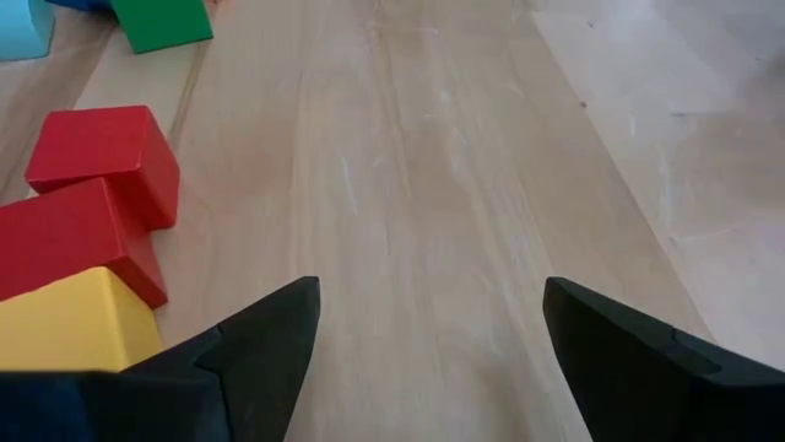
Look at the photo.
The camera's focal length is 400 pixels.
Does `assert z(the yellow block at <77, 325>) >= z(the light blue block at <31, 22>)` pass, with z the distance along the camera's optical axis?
No
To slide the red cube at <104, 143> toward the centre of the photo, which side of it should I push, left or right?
Left
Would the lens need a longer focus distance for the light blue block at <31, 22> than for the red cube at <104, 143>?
Yes
